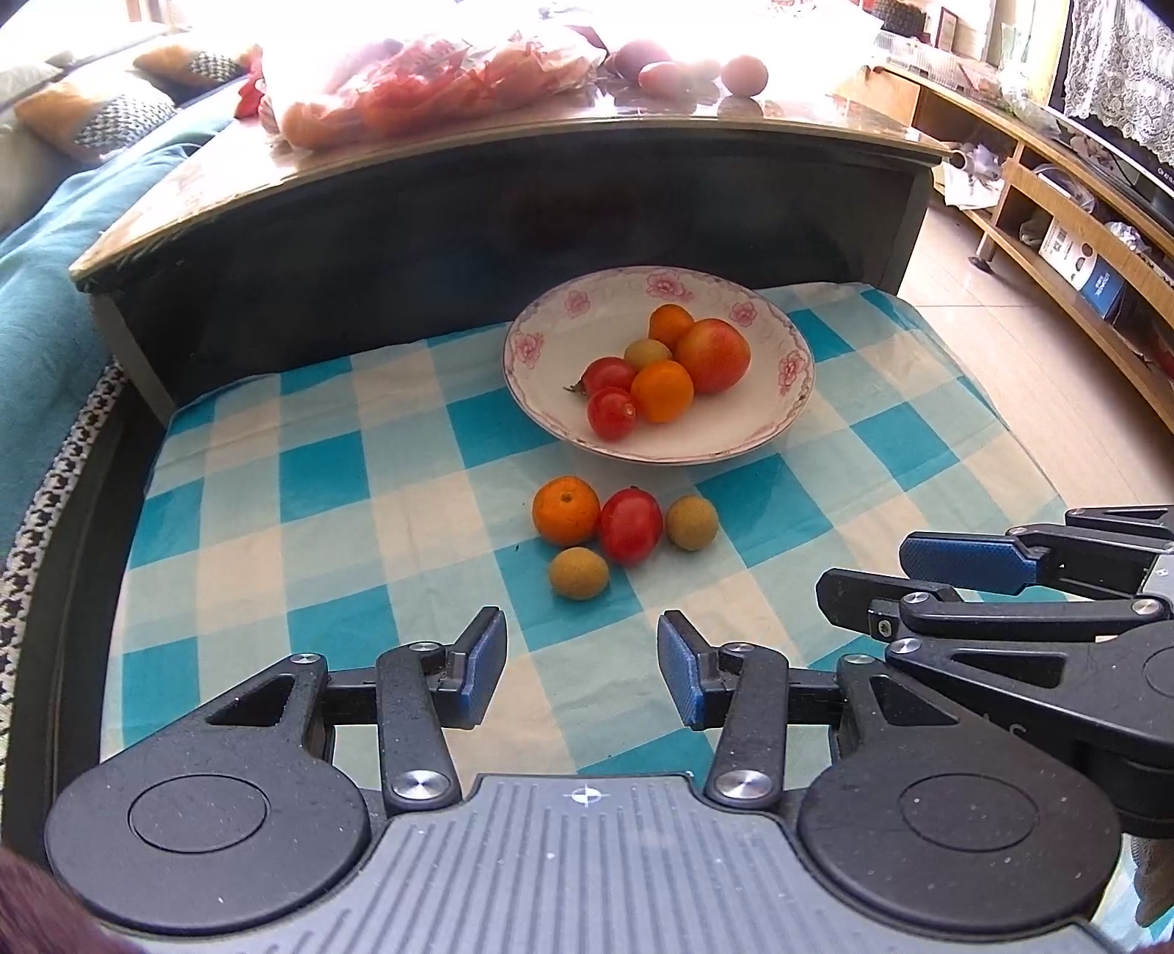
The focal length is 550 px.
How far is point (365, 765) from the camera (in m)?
0.201
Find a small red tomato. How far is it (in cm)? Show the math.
Position in the image: (629, 518)
Edges: (606, 556), (651, 496)
Apparent size = √((651 − 606)² + (556 − 496)²) = 75 px
Actual size ≈ 3.5 cm
Distance = focal length × actual size ÷ apparent size = 550 × 3.5 ÷ 75 = 25.7 cm
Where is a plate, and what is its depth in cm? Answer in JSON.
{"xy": [593, 316], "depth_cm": 36.1}
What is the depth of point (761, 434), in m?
0.270
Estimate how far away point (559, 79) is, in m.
0.288
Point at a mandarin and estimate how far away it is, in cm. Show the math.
Position in the image: (564, 511)
Edges: (550, 480), (581, 543)
Apparent size = √((581 − 550)² + (543 − 480)²) = 70 px
Actual size ≈ 3.3 cm
Distance = focal length × actual size ÷ apparent size = 550 × 3.3 ÷ 70 = 25.9 cm
